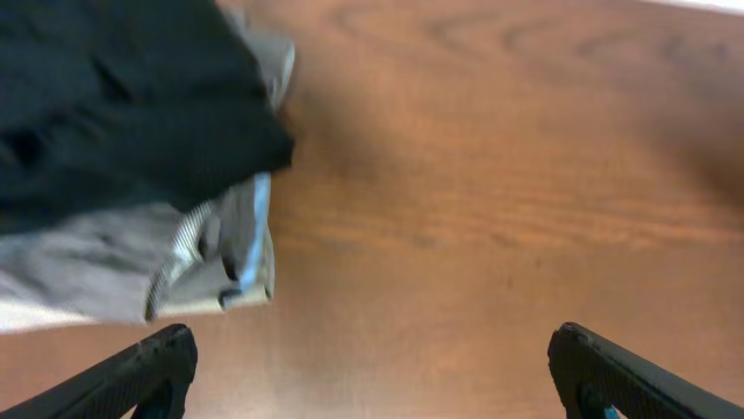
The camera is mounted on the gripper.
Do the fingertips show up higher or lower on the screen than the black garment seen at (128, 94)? lower
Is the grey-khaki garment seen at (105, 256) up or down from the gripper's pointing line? down
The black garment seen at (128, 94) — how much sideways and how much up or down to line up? 5.1 inches left, 1.6 inches up
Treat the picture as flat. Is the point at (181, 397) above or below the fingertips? below
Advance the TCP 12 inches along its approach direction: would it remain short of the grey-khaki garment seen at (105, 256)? no
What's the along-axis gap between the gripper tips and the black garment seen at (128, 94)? about 5.2 inches
